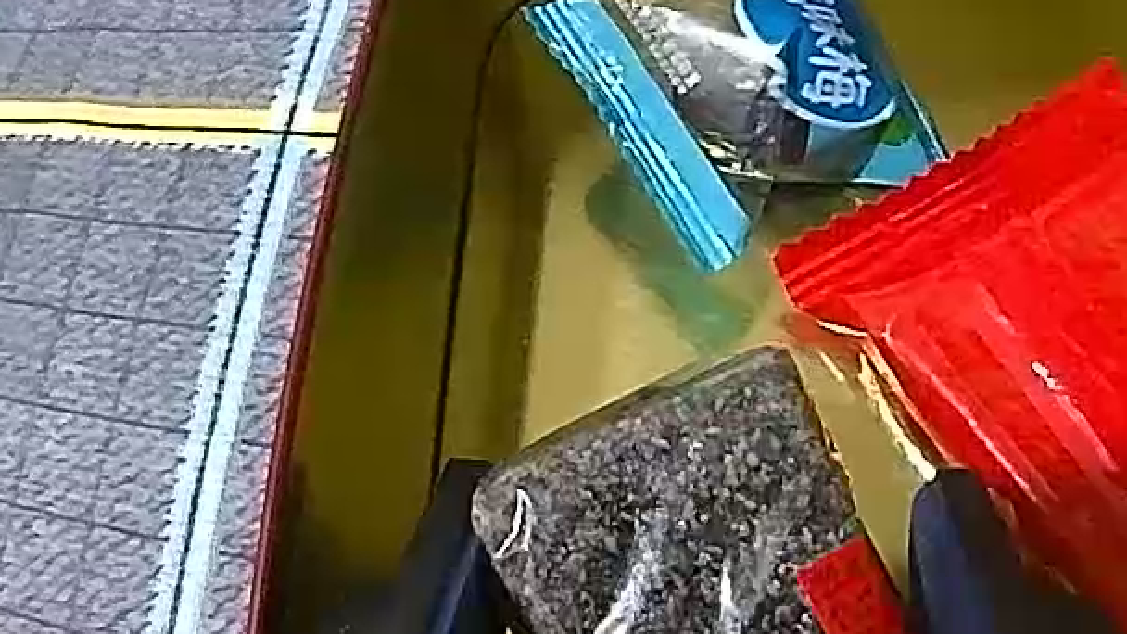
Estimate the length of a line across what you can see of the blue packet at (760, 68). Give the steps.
Real size ≈ 4.0 cm
Edge pixels: (616, 146), (865, 13)
Apparent size = √((865 − 616)² + (146 − 13)²) = 282 px
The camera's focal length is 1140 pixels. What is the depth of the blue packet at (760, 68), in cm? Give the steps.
Distance from the camera = focal length × real size / apparent size = 1140 × 4.0 / 282 = 16.2 cm
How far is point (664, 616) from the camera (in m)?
0.10
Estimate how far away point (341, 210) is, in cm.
11.9
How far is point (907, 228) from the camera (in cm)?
14.9
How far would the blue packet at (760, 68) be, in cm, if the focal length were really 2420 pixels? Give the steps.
Distance from the camera = focal length × real size / apparent size = 2420 × 4.0 / 282 = 34.3 cm
